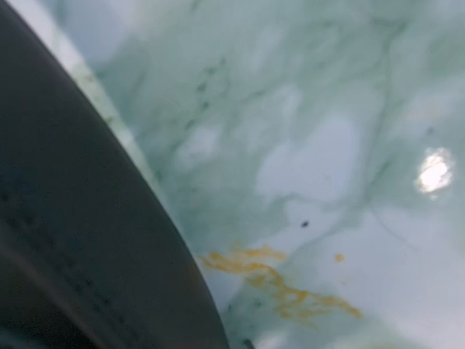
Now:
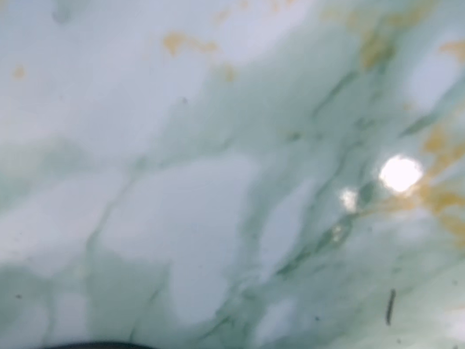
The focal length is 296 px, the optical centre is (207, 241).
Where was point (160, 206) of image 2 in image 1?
out of view
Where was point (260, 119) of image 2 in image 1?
out of view
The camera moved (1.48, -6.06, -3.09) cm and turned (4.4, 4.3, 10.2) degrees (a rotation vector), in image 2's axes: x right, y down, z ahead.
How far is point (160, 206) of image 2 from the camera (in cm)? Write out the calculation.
In image 1: out of view, so can't triangulate
Estimated depth ≈ 6.8 cm
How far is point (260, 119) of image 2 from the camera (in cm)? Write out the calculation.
In image 1: out of view, so can't triangulate
Estimated depth ≈ 5.9 cm
